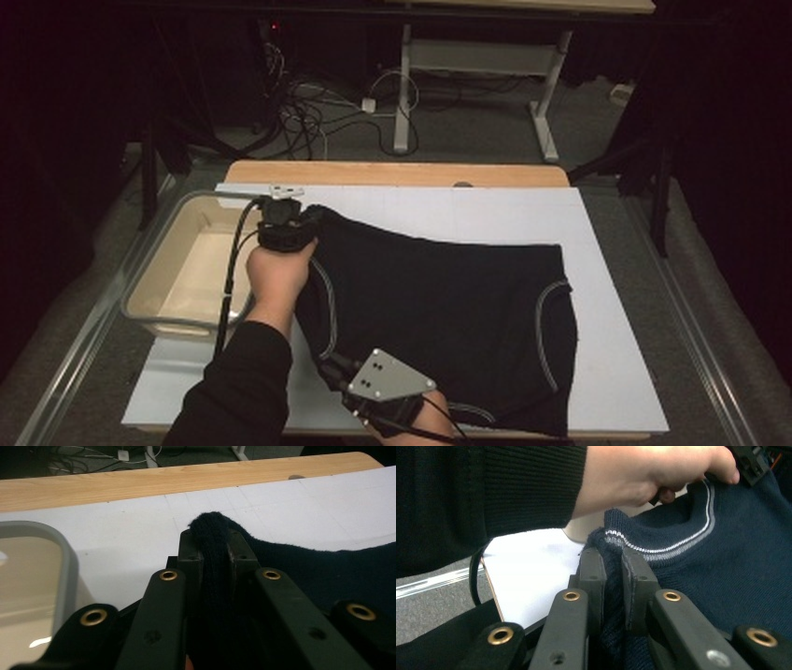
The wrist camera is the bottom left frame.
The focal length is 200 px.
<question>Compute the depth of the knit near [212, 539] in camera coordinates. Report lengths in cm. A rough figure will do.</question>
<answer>Around 10 centimetres.</answer>
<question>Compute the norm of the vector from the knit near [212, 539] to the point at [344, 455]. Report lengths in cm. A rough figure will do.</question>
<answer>Around 56 centimetres.</answer>
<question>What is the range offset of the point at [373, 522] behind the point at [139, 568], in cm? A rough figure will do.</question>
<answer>Around 10 centimetres.</answer>
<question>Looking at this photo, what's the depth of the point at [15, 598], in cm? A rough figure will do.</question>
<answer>Around 19 centimetres.</answer>
